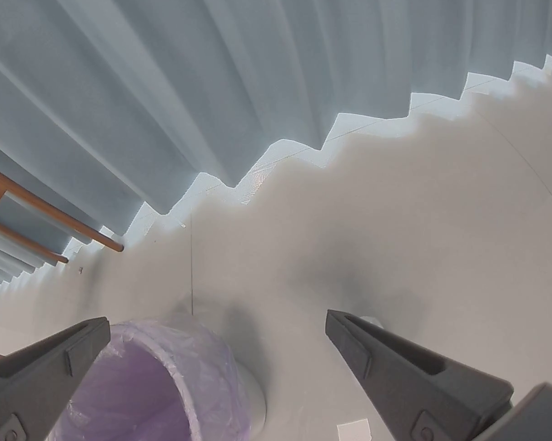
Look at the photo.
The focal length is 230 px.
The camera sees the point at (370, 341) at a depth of 7.7 centimeters.
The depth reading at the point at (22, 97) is 25.6 centimeters.
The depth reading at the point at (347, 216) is 47.5 centimeters.
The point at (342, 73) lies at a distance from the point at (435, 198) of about 32.1 centimeters.
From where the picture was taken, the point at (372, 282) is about 40.1 centimeters away.
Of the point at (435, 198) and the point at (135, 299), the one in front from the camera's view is the point at (435, 198).
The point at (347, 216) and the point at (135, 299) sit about 53.9 centimeters from each other.
